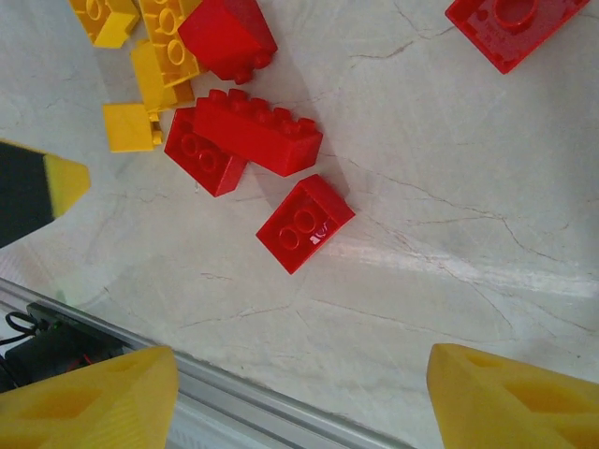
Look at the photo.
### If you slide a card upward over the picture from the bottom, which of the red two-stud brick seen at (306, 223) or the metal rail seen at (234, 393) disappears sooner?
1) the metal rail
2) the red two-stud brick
1) the metal rail

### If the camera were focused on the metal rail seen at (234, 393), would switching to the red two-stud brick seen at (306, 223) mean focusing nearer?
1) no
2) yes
2) yes

